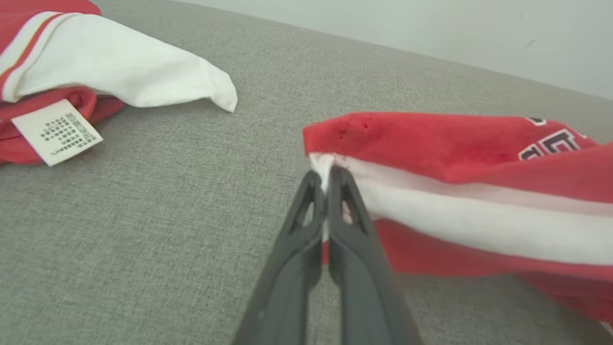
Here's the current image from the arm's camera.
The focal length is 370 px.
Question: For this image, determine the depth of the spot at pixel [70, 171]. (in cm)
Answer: Roughly 18.6 cm.

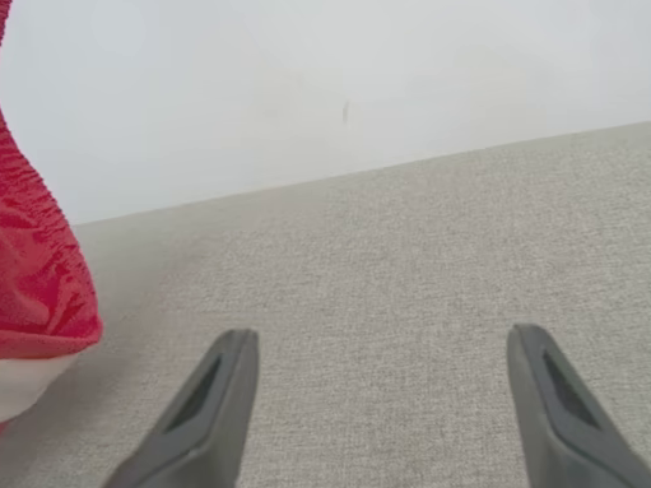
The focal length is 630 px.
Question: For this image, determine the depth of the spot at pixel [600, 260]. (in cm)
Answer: Roughly 25.9 cm.

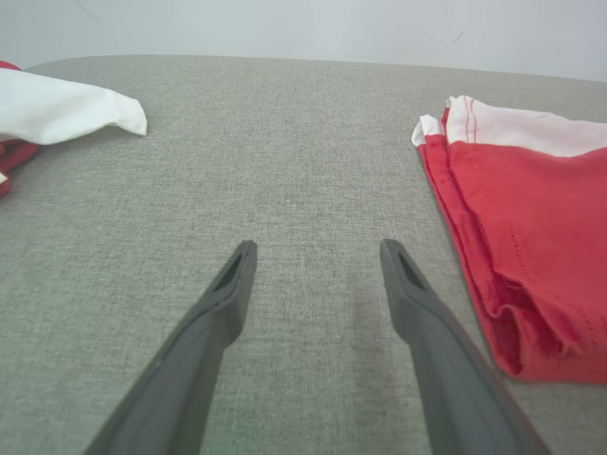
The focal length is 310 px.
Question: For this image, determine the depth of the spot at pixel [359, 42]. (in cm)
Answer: Roughly 51.9 cm.

